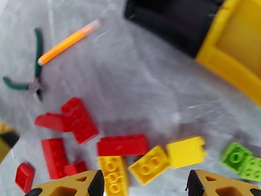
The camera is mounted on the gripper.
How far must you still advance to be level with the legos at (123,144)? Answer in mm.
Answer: About 103 mm.
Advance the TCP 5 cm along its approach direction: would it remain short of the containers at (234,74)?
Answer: Yes.
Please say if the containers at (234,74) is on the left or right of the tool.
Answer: Right.
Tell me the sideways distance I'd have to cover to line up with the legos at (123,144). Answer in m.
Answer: 0.028 m to the left.
